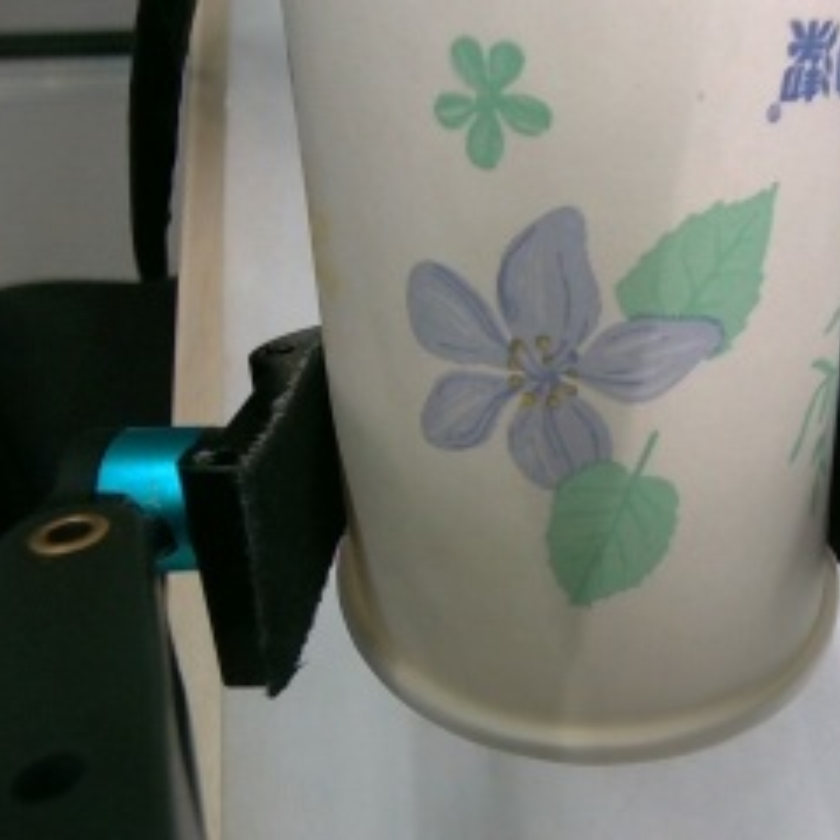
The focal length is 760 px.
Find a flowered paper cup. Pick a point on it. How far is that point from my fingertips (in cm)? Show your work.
Where the fingertips would meet: pixel (574, 463), depth ≈ 11.2 cm
Flowered paper cup: pixel (579, 159), depth ≈ 6.7 cm
Ahead = object depth - fingertip depth = 6.7 - 11.2 = -4.5 cm
Right of the fingertips ≈ -0.3 cm
Down from the fingertips ≈ -2.9 cm
Total distance = sqrt(ahead^2 + right^2 + down^2) = sqrt((-4.5)^2 + (-0.3)^2 + (-2.9)^2) = 5.4 cm
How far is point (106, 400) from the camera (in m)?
0.32
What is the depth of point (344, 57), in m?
0.07
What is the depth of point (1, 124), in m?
1.18
